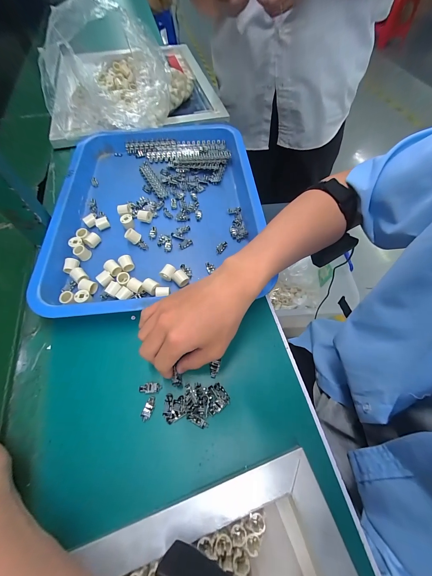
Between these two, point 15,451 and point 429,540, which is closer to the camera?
point 429,540

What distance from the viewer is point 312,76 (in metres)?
0.532

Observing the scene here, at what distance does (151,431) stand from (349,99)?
0.849 m

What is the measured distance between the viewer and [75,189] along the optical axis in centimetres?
43.4

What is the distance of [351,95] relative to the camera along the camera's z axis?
60.0 centimetres

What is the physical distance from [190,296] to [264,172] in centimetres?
71.2

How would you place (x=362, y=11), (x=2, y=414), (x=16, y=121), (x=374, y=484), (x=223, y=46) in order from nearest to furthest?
(x=374, y=484), (x=2, y=414), (x=362, y=11), (x=223, y=46), (x=16, y=121)

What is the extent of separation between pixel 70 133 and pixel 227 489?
0.718m

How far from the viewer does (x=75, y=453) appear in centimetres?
26.0

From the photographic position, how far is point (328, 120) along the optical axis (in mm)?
615

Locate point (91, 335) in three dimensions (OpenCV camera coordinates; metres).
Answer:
(-0.174, 0.067, 0.327)

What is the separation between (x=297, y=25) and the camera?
44.7 centimetres

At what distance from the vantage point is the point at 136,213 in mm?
422

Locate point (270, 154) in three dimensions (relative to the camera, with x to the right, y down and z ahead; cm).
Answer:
(17.1, -41.7, 73.1)

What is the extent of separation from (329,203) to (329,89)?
461 mm

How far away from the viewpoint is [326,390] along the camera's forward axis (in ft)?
1.298

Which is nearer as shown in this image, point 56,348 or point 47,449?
point 47,449

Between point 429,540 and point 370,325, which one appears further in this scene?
point 370,325

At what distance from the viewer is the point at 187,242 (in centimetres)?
38.6

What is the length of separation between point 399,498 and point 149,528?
0.232 metres

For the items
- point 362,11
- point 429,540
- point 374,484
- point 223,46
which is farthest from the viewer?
point 223,46

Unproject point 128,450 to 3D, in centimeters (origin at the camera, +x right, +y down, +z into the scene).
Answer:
(-10.1, 18.5, 26.8)

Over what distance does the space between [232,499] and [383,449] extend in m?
0.166
